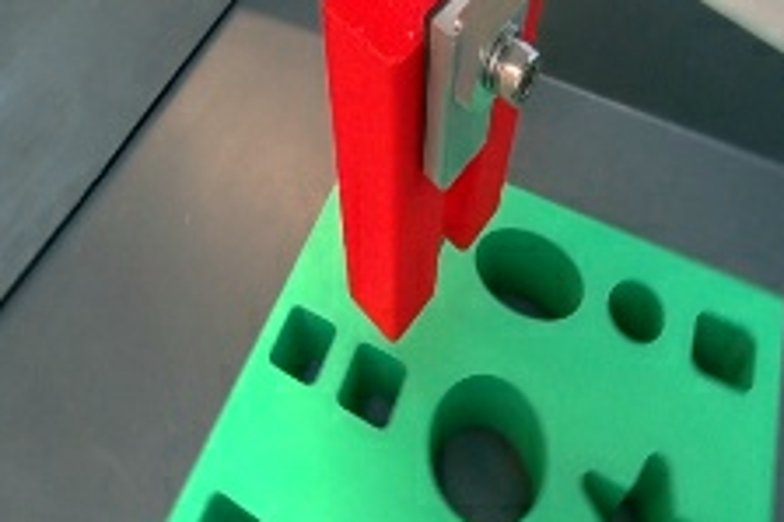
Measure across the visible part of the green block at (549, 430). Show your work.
True size: about 25.0 cm
Edges: (215, 430), (775, 430)
Size in pixels = 775 - 215 = 560 px
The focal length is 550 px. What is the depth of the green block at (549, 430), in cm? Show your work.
Depth = focal length * true size / size in pixels = 550 * 25.0 / 560 = 24.6 cm
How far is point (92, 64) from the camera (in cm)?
40.2
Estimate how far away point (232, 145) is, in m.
0.402
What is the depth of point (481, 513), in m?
0.276
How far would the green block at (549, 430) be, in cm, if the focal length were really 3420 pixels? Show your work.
Depth = focal length * true size / size in pixels = 3420 * 25.0 / 560 = 152.7 cm
